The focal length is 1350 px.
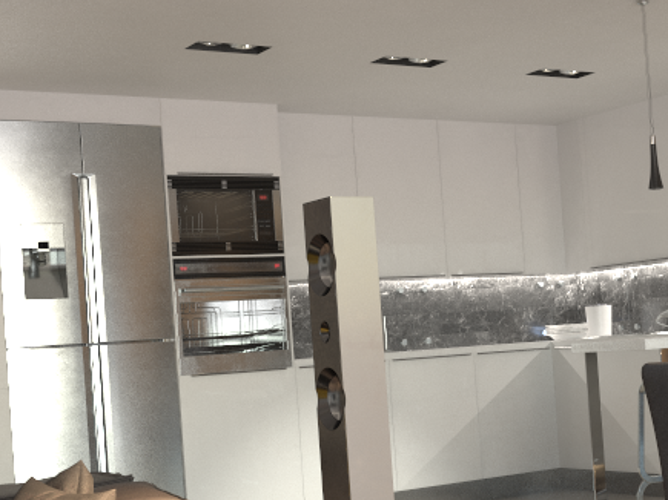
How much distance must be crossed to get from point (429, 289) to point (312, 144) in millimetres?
1345

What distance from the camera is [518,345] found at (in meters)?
8.77

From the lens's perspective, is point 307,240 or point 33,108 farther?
point 33,108

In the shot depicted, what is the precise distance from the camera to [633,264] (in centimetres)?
873

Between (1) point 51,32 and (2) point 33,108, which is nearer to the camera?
(1) point 51,32

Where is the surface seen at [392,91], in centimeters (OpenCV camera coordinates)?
(34, -91, 790)

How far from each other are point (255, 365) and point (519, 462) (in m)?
1.91

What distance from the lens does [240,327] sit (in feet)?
26.1

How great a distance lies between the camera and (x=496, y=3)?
5936 mm

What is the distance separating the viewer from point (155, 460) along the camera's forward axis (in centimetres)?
767

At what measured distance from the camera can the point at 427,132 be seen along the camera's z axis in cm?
892

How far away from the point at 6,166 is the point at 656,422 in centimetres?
523

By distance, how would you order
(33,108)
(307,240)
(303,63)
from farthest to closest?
(33,108) > (303,63) > (307,240)

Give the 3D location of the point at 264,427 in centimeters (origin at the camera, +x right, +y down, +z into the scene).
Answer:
(-39, 102, 796)

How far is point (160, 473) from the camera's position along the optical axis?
7672 millimetres

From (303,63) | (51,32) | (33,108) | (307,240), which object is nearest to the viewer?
(307,240)

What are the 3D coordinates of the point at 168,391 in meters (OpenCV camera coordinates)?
(-0.89, 0.79, 7.74)

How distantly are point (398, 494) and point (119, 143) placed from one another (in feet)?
8.64

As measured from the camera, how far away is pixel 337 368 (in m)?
2.05

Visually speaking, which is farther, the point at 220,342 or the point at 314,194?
the point at 314,194

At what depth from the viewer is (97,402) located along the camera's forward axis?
761 cm

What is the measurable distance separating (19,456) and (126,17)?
254 centimetres

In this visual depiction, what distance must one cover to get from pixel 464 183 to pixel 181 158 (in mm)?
2009
